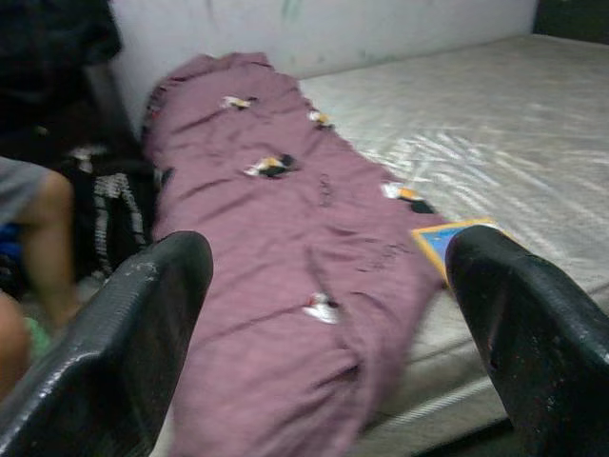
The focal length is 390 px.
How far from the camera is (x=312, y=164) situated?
0.868m

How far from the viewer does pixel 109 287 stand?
6.8 centimetres

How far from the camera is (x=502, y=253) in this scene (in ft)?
0.261

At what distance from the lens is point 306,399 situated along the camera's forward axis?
0.397 meters

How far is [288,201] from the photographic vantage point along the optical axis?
76.1cm

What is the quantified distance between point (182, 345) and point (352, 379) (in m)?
0.357

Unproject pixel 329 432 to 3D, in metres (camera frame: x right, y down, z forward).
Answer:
(0.025, 0.209, 0.399)

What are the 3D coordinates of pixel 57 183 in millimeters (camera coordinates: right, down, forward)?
(-571, -109, 889)

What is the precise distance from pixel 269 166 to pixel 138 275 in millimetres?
822

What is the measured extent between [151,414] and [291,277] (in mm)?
515

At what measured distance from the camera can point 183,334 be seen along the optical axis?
85 millimetres

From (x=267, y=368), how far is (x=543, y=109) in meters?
1.017

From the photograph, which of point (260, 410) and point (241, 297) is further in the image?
point (241, 297)

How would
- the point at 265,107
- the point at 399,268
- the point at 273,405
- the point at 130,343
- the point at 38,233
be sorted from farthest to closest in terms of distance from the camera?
the point at 265,107
the point at 38,233
the point at 399,268
the point at 273,405
the point at 130,343

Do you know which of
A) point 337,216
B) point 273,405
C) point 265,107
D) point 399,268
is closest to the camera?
point 273,405

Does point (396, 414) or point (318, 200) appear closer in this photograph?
point (396, 414)

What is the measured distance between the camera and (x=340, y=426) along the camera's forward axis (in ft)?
1.315

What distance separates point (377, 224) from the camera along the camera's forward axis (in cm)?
66.2

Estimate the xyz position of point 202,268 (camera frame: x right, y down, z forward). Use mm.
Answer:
(-26, 9, 96)

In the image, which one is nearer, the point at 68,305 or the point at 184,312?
the point at 184,312

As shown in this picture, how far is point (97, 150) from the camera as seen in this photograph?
1117 millimetres

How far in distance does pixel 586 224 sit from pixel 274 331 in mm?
551

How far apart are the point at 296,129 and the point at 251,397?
2.444 feet
